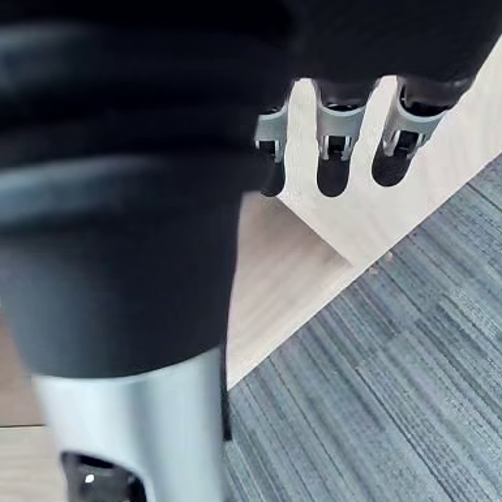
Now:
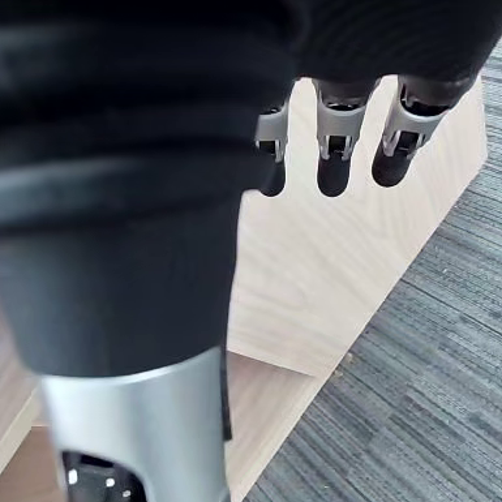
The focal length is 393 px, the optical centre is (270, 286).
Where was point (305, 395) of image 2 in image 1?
[335, 285]
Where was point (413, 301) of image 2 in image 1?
[475, 210]
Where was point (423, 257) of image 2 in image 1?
[500, 163]
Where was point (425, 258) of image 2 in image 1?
out of view
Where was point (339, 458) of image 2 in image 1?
[354, 350]
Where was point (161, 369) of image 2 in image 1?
on the gripper
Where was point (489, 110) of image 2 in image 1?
out of view
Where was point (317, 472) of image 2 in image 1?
[329, 358]
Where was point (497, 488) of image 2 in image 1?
out of view
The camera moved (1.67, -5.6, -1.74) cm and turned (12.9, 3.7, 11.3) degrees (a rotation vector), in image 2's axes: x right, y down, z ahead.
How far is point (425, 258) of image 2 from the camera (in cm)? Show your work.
Same point in image 1: out of view, so can't triangulate
Estimated depth ≈ 66.4 cm
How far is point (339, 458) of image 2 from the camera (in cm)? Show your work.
Same point in image 1: (354, 350)
Lens distortion: small
With the camera's turn undone = (354, 350) rotated by (-12.9, -3.7, -11.3) degrees = (352, 427)
Parallax in y = 427 − 458 = -31 px
Pixels from centre = 427 − 286 = 141 px
Depth = (focal length × move down − pixels from centre × move ahead) / parallax = (393 × (-5.6) − 141 × (-1.74)) / (-31) = (-2200.8 − (-245.34)) / (-31) = -1955.46 / (-31) = 63.1 cm
